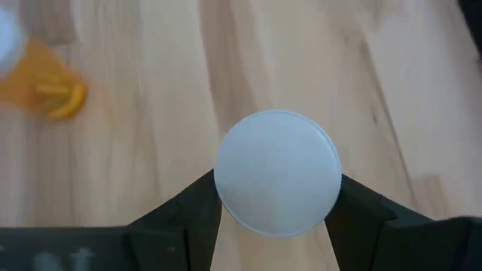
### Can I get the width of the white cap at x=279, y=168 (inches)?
1.7 in

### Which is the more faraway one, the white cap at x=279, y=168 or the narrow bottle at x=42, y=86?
The narrow bottle

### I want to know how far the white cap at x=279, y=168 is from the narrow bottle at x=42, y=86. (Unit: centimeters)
14.0 cm

